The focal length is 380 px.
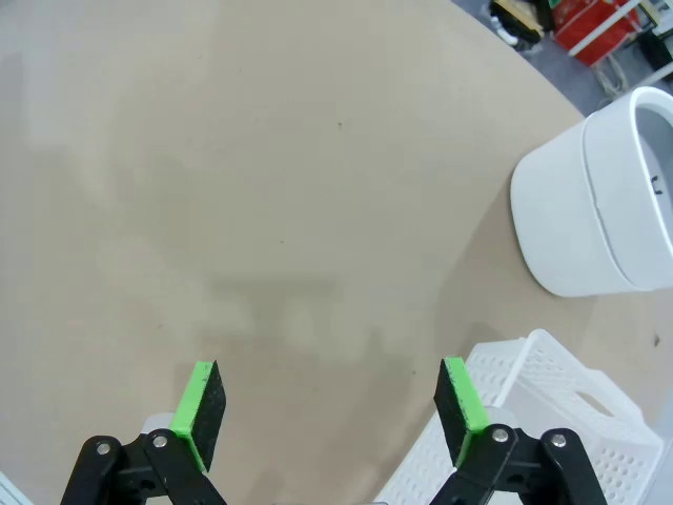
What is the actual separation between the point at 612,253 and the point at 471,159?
13.5 cm

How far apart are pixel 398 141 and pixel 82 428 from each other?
0.312 m

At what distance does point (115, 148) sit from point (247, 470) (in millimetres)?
243

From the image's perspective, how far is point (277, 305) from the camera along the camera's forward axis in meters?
0.244

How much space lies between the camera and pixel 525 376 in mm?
254

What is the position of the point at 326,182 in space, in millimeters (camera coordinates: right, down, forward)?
(-8, -54, 262)

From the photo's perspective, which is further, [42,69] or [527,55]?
[527,55]

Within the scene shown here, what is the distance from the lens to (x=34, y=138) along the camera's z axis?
222 millimetres

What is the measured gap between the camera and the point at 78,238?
22.3 cm

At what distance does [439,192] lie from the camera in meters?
0.278

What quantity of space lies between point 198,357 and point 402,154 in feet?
0.665

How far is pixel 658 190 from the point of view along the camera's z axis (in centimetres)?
24.1

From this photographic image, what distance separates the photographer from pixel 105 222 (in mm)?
228

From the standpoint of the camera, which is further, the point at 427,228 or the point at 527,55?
the point at 527,55

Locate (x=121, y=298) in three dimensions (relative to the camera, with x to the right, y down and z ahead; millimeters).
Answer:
(-143, 25, 225)

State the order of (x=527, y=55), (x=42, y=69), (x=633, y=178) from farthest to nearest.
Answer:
(x=527, y=55) > (x=42, y=69) > (x=633, y=178)

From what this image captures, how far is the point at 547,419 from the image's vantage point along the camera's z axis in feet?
0.869

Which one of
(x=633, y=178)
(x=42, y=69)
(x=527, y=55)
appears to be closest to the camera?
(x=633, y=178)

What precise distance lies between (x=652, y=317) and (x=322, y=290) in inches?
14.25

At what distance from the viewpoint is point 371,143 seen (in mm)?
272

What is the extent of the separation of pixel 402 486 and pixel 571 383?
0.135 m

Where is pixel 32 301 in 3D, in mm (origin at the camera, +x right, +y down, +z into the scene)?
(-218, 29, 209)

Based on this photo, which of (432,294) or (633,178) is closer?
(633,178)
